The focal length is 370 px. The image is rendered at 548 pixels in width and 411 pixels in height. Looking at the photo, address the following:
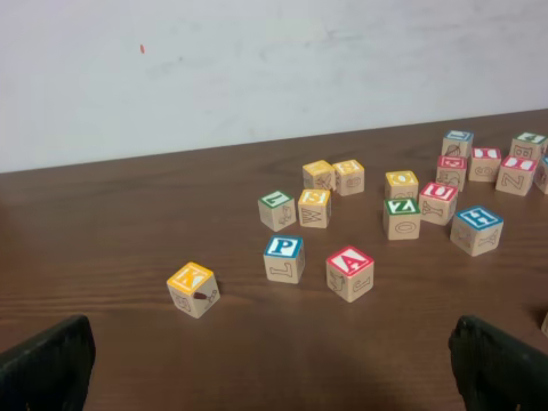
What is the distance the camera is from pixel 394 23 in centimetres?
52.6

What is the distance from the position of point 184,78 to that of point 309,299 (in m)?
0.41

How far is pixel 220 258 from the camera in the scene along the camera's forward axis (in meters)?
0.38

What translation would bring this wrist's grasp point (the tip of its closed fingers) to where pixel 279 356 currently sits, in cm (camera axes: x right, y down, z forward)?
(0.6, 7.9, 18.0)

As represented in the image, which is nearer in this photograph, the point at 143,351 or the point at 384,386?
the point at 384,386

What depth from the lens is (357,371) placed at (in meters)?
0.26

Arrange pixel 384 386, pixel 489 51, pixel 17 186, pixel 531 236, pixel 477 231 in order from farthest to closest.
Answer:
pixel 17 186
pixel 489 51
pixel 531 236
pixel 477 231
pixel 384 386

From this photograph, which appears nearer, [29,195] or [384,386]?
[384,386]

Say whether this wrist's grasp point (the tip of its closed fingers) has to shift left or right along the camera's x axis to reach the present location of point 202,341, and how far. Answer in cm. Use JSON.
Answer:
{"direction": "left", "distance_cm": 5.5}

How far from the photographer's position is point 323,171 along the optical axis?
0.44 m

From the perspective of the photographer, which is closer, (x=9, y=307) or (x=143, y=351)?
(x=143, y=351)

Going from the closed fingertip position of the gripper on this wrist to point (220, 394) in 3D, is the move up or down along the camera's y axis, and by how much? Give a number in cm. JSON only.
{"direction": "down", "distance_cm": 9.8}

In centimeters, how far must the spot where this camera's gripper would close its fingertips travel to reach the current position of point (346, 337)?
20.8

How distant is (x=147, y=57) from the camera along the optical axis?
0.55 metres

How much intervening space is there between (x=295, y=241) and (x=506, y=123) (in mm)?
429

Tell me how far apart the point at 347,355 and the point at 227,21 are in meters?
0.47

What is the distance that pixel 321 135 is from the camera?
0.61m

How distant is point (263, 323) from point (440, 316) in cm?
13.9

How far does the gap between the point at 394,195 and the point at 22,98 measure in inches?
23.11

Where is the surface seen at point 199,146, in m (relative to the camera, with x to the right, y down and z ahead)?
(-0.127, -0.100, 0.631)

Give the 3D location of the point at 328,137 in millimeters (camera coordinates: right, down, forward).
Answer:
(87, -110, 601)

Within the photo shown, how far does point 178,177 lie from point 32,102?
280mm

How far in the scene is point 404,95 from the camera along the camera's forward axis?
582 mm

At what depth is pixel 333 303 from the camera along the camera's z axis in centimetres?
31.3

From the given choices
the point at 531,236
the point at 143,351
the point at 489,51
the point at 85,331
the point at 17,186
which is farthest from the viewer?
the point at 17,186

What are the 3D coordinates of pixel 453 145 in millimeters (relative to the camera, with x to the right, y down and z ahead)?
(230, -77, 476)

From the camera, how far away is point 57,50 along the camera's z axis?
544mm
